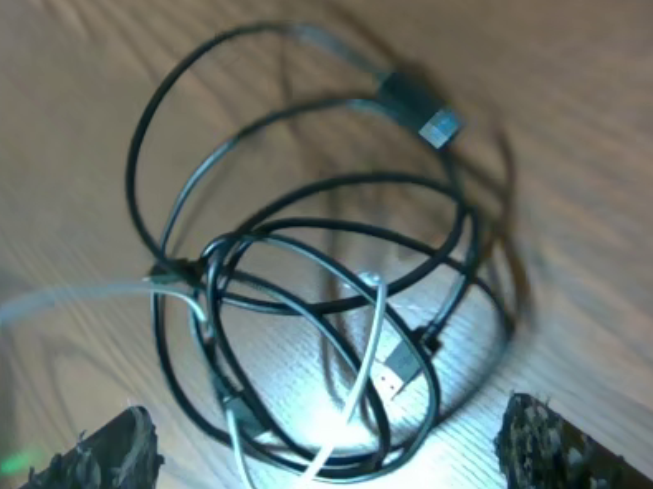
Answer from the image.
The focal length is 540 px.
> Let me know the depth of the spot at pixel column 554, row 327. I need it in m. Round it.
0.22 meters.
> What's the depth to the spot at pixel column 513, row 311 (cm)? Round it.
23 centimeters.
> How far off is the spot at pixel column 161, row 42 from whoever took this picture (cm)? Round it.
33 centimeters.
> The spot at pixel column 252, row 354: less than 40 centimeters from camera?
Yep.
